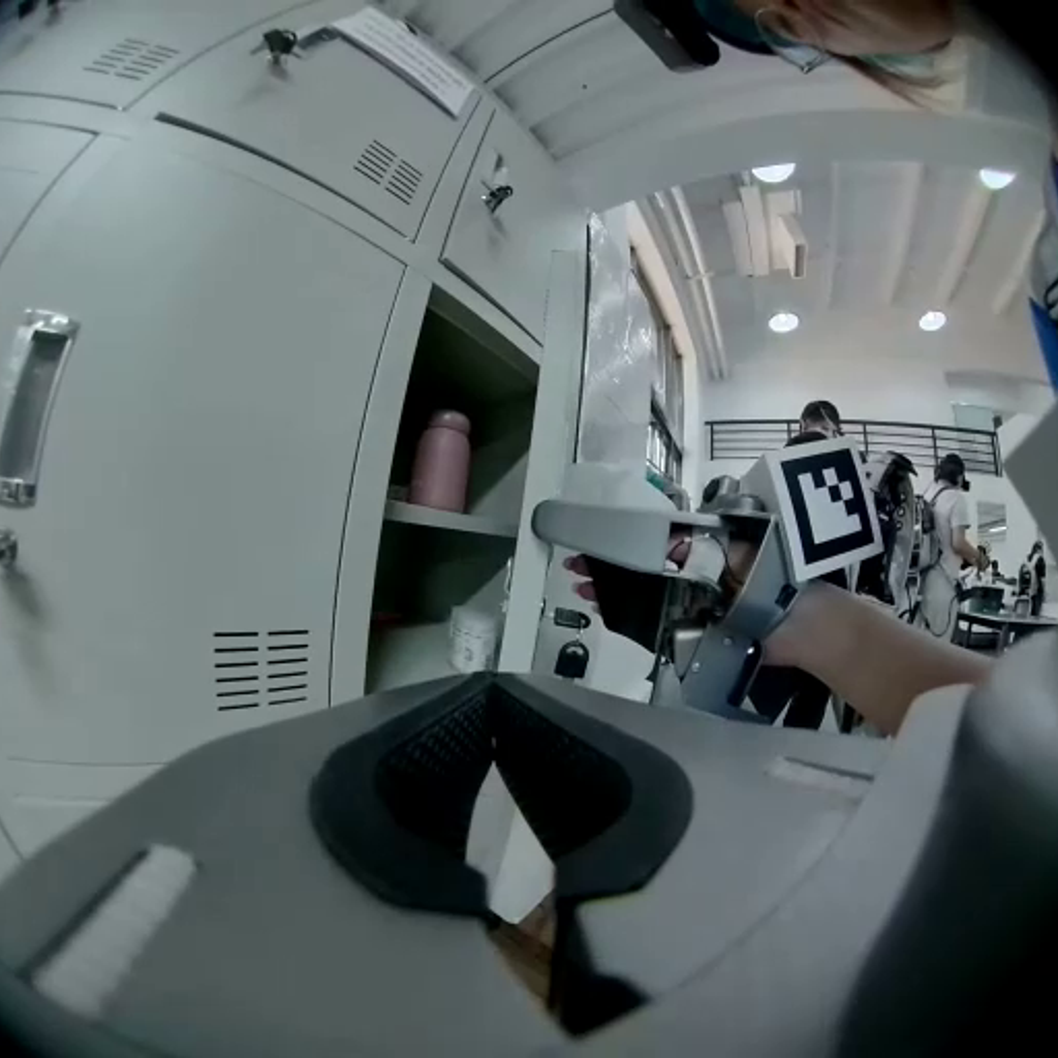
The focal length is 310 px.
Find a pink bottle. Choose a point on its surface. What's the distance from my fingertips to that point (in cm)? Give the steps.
Where the fingertips would meet: at (515, 668), depth ≈ 11.0 cm
Pink bottle: at (441, 468), depth ≈ 39.3 cm
Forward = object depth − fingertip depth = 39.3 − 11.0 = 28.3 cm
Right of the fingertips ≈ -7.6 cm
Down from the fingertips ≈ -12.6 cm
Straight-line distance = √(forward² + right² + down²) = √(28.3² + (-7.6)² + (-12.6)²) = 31.9 cm
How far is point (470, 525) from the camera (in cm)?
38.3
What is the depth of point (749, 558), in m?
0.134
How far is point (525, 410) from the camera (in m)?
0.522
